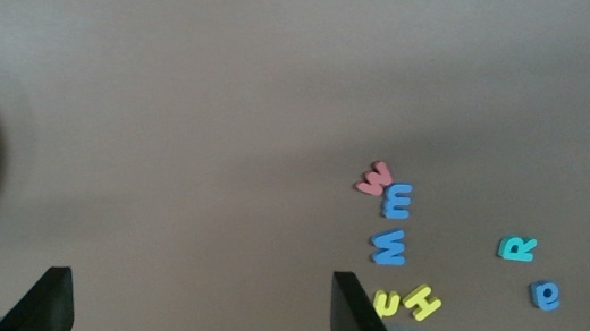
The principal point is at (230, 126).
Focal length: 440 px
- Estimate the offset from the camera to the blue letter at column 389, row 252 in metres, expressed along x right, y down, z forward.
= (0.166, 0.131, 0.456)
